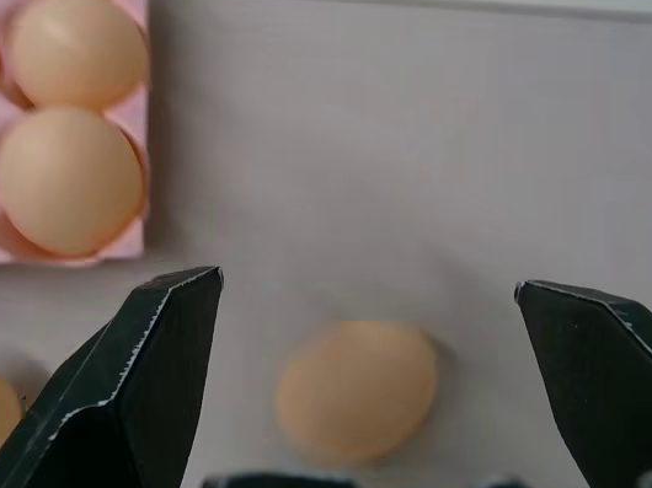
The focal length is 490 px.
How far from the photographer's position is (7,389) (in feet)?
0.46

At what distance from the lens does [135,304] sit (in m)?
0.07

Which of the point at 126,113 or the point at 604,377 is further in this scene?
the point at 126,113

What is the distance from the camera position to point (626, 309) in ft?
0.23

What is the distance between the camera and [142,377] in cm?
6.1

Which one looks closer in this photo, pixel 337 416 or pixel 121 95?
pixel 337 416

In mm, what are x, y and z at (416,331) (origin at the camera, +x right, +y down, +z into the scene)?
(29, 28, 153)

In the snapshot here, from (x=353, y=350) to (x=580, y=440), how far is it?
65 mm

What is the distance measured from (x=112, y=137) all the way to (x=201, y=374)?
0.09 metres

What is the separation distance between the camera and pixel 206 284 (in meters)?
0.09

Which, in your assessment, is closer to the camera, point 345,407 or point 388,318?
point 345,407

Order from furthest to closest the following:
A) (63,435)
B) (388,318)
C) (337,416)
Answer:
(388,318) > (337,416) > (63,435)

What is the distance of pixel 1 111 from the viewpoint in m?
0.15

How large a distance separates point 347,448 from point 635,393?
0.269 ft

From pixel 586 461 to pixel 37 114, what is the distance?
16.2 centimetres

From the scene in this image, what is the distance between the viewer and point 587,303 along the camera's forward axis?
0.08 meters

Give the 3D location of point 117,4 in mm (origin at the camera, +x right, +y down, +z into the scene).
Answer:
(-72, -83, 170)

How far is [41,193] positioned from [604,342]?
144 mm

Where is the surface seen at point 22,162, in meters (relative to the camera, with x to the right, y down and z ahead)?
(-0.087, -0.023, 0.140)

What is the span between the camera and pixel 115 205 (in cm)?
14.8

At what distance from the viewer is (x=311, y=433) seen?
0.13 meters

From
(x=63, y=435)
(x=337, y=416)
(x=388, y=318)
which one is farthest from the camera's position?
(x=388, y=318)
